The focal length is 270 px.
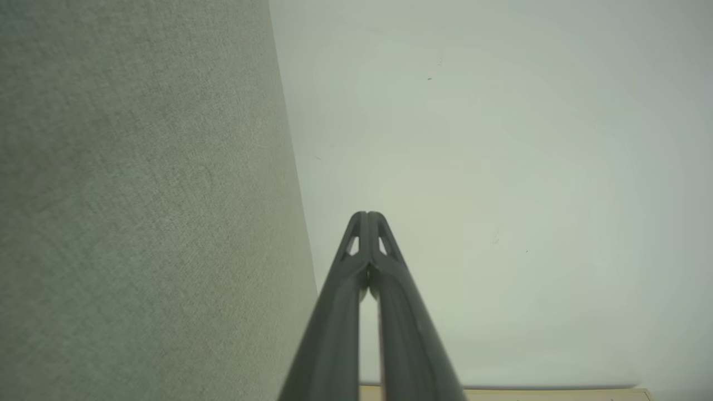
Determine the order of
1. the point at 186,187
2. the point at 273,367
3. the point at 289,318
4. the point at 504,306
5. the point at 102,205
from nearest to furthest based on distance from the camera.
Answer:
the point at 102,205 < the point at 186,187 < the point at 273,367 < the point at 289,318 < the point at 504,306

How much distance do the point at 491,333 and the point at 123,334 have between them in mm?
824

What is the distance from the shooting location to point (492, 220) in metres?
0.579

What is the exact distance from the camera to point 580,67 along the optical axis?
0.428 m

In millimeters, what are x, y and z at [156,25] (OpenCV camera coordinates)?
(-113, -106, 145)

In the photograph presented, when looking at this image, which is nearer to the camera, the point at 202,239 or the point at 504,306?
the point at 202,239

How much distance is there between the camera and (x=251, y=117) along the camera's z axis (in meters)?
0.270

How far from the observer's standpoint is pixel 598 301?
0.630 metres

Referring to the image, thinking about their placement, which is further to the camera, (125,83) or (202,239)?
(202,239)

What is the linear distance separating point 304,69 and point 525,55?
378mm

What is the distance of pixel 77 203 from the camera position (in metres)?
0.111

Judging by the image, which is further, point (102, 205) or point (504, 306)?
point (504, 306)

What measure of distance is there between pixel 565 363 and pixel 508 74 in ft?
2.687

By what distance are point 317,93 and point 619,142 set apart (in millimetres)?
566

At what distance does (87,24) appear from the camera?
0.107 meters

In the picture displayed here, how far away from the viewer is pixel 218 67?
207mm

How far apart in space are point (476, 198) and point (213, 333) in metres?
0.519

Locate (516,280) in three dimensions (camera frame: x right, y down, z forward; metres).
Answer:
(0.385, 0.164, 0.642)

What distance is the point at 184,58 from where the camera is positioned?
16.7cm

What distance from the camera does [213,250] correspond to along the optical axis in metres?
0.206

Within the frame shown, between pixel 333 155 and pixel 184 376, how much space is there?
1.440ft

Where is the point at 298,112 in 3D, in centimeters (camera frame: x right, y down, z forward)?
(-11.1, -19.3, 51.5)

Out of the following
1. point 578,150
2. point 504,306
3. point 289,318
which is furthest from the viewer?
point 504,306
